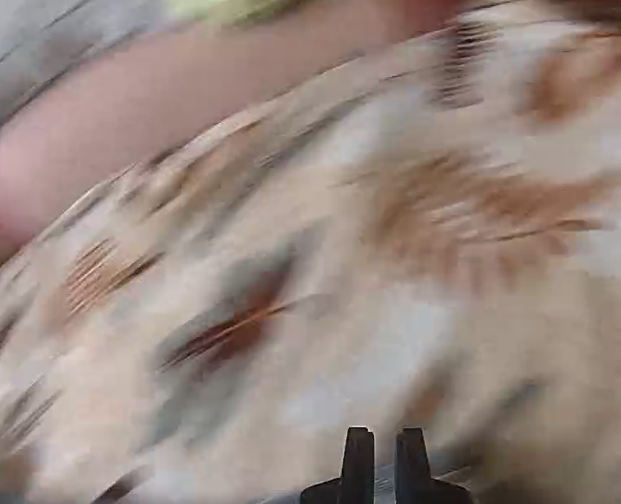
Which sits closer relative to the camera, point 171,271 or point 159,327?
point 159,327

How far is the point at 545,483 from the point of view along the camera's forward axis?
16.7cm

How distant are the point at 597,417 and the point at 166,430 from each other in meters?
0.244

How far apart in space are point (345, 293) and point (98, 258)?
31.9cm

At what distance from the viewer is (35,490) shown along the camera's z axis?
312mm

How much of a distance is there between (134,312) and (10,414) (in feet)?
0.555

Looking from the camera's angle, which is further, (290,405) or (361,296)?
(361,296)

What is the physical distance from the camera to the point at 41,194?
0.691 metres

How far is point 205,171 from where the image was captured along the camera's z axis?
519 mm

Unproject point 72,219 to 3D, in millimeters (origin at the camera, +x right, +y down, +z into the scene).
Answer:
(-330, -51, 645)

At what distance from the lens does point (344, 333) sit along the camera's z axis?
0.278 metres

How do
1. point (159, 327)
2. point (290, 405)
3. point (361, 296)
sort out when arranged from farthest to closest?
point (159, 327) > point (361, 296) > point (290, 405)

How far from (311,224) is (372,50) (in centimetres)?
32.3

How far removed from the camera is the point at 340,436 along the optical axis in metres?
0.231

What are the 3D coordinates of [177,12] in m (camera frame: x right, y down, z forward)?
(-0.168, -0.294, 0.555)

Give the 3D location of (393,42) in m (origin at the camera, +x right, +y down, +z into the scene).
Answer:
(0.094, -0.260, 0.579)

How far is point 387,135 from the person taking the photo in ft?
1.300

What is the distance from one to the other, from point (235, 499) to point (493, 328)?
0.515ft

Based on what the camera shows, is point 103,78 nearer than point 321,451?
No

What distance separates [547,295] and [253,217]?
246 mm

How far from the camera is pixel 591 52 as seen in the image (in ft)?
1.167

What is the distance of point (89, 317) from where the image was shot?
0.431m

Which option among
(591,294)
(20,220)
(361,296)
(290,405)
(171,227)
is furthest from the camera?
(20,220)
